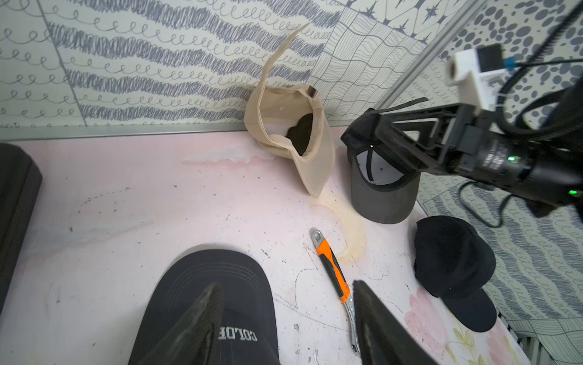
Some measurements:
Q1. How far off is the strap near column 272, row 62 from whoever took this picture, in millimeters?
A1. 346mm

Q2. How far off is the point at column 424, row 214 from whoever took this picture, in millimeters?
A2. 604mm

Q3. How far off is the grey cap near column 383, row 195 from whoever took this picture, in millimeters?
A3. 507mm

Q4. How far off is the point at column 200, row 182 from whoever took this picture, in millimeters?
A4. 358mm

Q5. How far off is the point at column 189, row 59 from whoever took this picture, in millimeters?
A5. 329mm

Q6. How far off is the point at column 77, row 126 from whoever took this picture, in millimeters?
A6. 334mm

